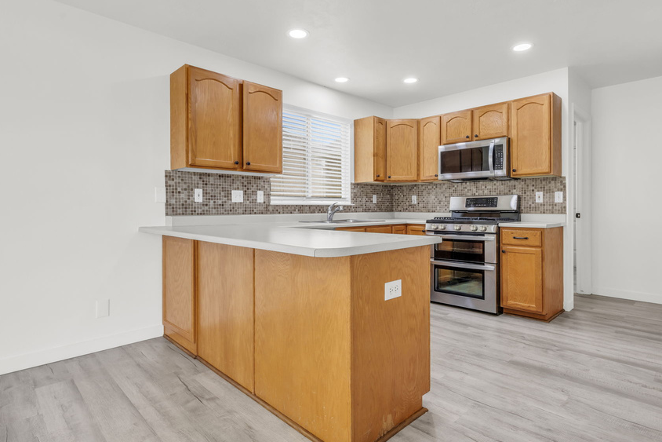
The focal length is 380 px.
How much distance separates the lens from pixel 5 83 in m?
2.38

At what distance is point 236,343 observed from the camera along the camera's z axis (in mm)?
2160

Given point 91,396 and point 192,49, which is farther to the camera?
point 192,49

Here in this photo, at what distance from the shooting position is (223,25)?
114 inches

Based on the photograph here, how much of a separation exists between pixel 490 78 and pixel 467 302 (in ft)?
8.11

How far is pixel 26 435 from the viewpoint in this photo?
1.75 m

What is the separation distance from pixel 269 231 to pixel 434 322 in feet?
6.39

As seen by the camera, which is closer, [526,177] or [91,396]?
[91,396]

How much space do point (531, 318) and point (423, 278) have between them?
231cm

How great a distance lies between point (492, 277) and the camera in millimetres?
3756

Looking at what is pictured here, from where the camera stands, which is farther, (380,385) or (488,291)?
(488,291)

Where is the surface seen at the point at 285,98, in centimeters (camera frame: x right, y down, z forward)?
(-49, -132, 403)

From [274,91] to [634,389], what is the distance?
3368mm

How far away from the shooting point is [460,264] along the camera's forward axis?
3.98 metres

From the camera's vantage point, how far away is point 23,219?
2451 millimetres

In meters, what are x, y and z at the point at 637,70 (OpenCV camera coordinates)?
(3.16, -1.56, 3.89)

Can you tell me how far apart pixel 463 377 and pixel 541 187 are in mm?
2666

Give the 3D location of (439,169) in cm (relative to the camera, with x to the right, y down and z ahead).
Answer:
(131, -63, 453)

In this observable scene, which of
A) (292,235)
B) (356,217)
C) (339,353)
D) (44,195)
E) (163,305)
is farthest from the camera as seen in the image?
(356,217)

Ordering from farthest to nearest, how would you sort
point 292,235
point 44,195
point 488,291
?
point 488,291 → point 44,195 → point 292,235

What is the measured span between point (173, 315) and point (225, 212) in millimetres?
1017

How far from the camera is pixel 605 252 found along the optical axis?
14.7 ft

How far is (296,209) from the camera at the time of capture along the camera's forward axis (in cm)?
415
